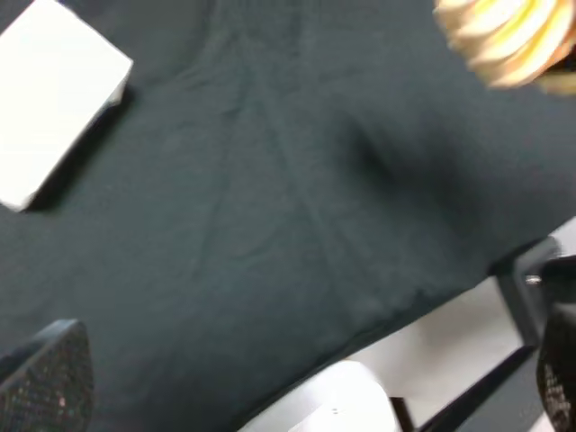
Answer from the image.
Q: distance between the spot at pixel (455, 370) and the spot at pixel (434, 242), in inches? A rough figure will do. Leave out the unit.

5

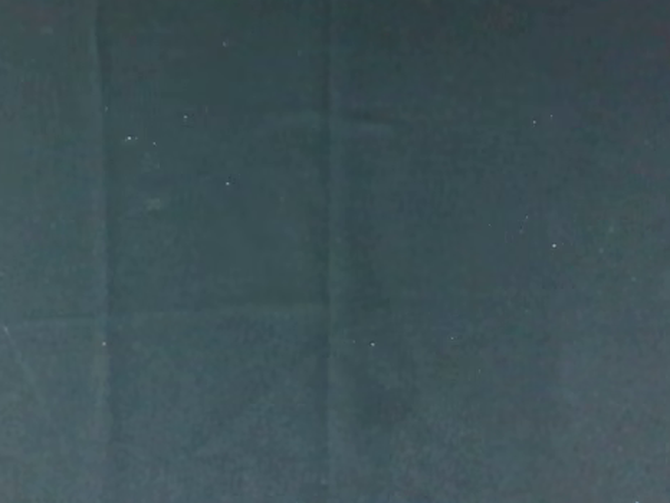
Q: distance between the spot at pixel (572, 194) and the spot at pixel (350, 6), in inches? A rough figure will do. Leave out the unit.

6

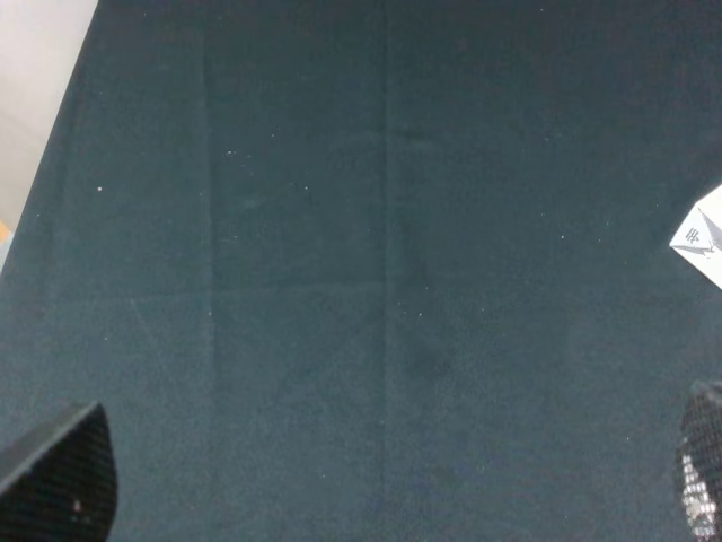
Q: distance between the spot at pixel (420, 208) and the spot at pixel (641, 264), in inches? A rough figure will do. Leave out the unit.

5

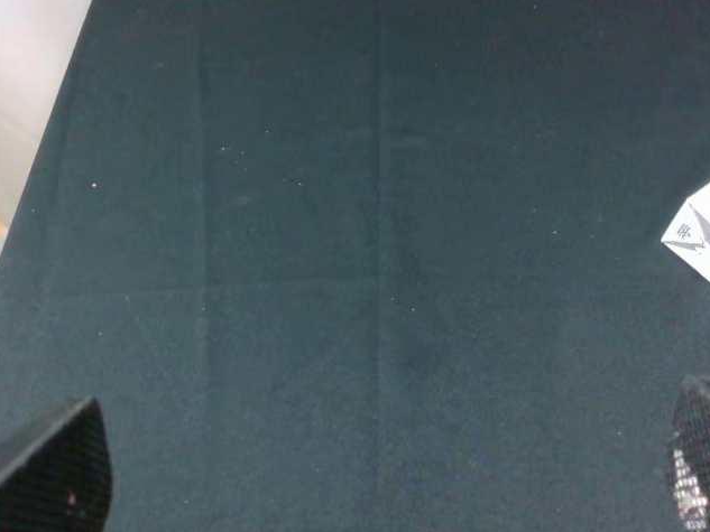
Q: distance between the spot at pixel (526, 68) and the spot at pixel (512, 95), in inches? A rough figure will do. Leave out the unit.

1

